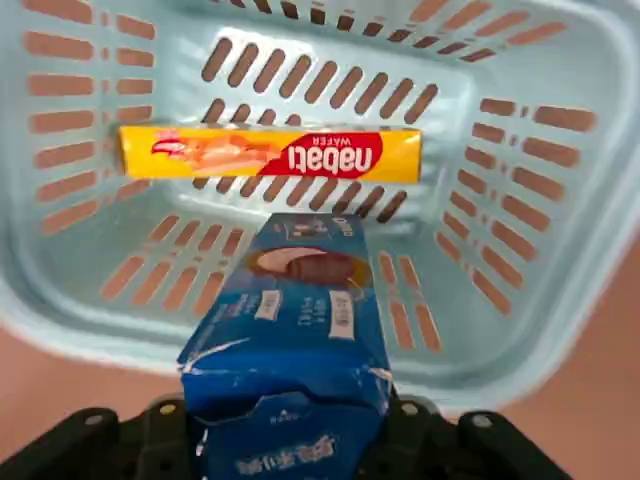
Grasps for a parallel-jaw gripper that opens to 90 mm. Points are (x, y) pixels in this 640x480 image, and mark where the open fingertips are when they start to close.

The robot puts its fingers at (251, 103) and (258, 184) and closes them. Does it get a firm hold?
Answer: Yes

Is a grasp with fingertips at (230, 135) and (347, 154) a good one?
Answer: No

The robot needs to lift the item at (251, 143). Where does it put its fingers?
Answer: [[273, 106], [275, 181]]

